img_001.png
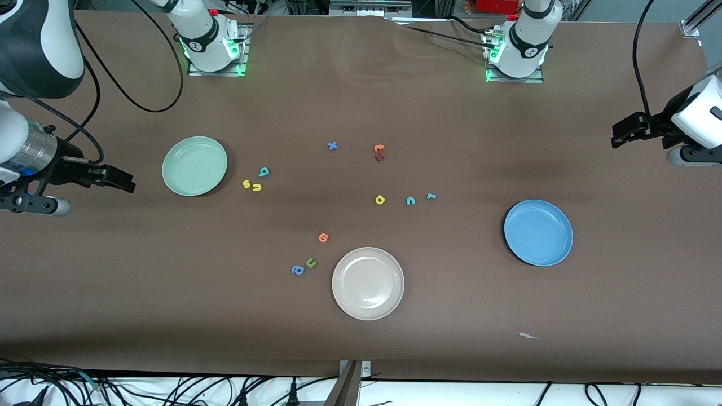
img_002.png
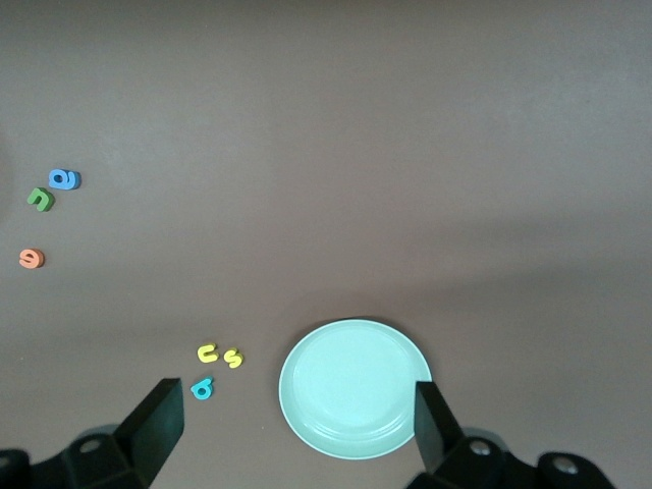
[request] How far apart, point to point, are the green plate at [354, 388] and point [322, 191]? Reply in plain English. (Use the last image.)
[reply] Around 26.6 cm.
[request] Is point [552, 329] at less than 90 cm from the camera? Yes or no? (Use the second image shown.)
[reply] yes
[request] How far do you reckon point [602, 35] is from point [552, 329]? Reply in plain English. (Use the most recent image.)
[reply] Around 35.5 cm, point to point.
